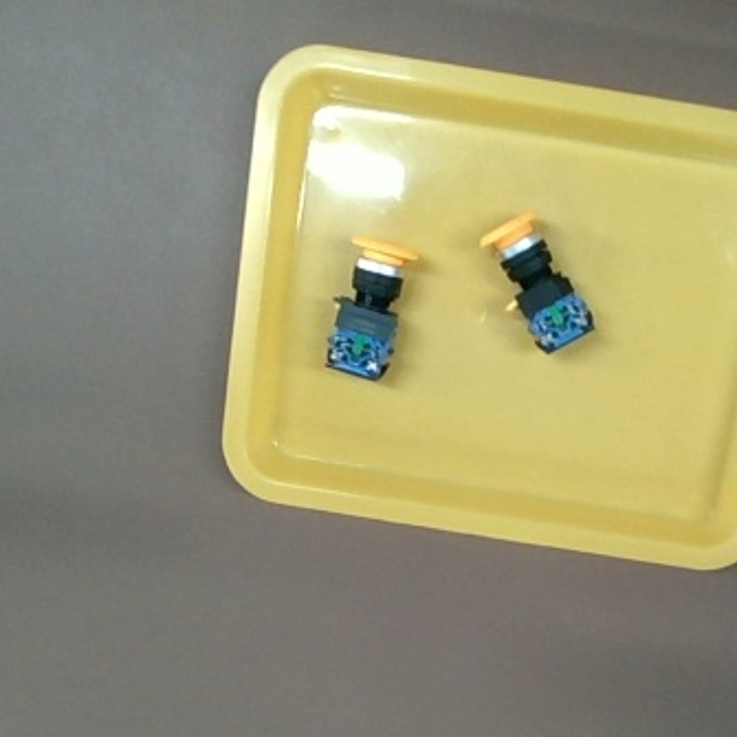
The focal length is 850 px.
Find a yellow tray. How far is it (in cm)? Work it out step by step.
Location: (630, 443)
Edge pixels: (486, 533), (558, 84)
Size in the image = √((558 - 486)² + (533 - 84)²) = 455 px
Actual size ≈ 26.8 cm
Depth = focal length · actual size / size in the image = 850 · 26.8 / 455 = 50.1 cm
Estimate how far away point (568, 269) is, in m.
0.519
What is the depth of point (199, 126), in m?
0.509
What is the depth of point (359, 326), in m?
0.499
